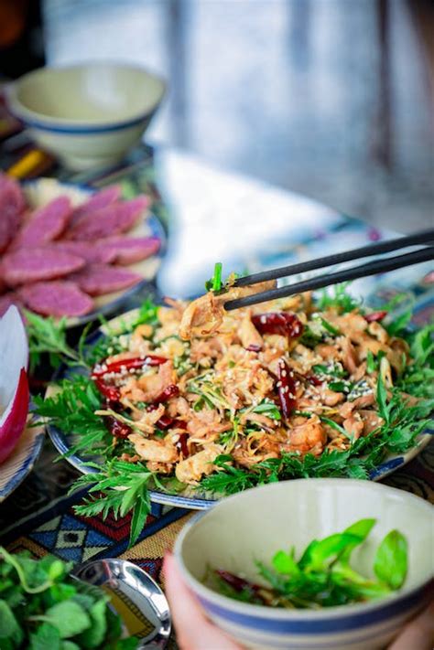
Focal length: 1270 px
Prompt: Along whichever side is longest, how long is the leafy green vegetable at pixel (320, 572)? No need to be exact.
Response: 95 millimetres

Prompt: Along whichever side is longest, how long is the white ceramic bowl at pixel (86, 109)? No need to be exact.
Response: 130 millimetres

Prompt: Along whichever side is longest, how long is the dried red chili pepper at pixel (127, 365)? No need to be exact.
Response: 46 millimetres

